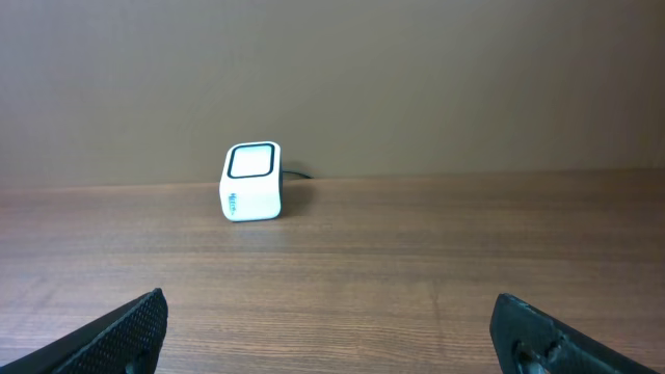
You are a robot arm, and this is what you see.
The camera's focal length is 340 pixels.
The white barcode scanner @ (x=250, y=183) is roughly 9.5 cm across.
